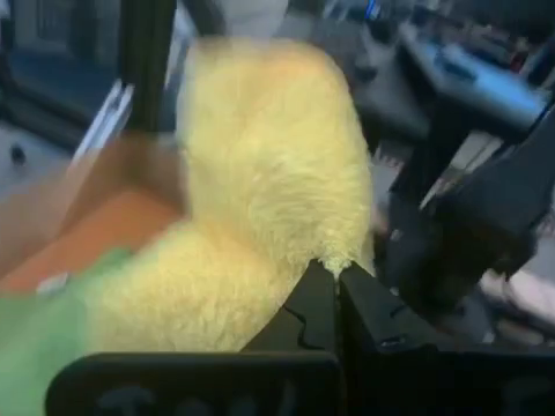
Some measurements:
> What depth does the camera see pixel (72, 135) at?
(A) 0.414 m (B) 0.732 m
(A) 0.414 m
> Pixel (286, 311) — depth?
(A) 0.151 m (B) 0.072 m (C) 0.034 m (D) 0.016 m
(B) 0.072 m
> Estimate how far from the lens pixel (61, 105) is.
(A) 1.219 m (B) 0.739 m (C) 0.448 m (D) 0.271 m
(C) 0.448 m
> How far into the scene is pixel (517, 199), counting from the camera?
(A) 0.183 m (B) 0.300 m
(B) 0.300 m
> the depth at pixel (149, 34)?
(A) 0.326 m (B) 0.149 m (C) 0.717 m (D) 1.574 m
(A) 0.326 m
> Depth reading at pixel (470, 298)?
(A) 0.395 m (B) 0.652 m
(A) 0.395 m
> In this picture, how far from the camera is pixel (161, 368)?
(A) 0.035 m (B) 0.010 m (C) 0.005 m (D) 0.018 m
(A) 0.035 m
